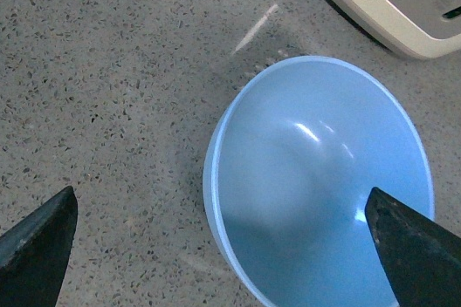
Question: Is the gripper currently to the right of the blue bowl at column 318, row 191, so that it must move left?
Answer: no

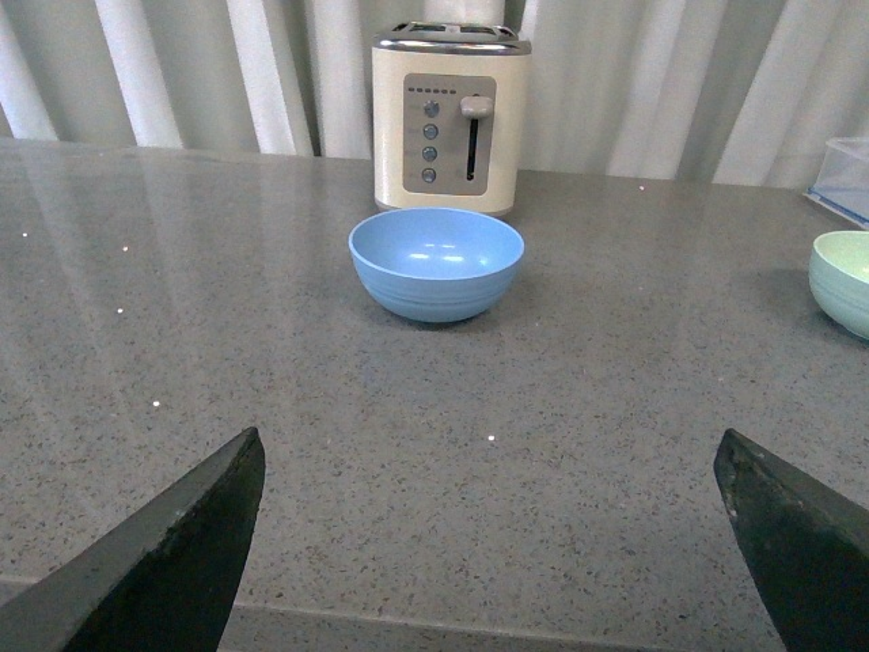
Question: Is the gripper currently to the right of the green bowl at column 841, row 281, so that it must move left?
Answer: no

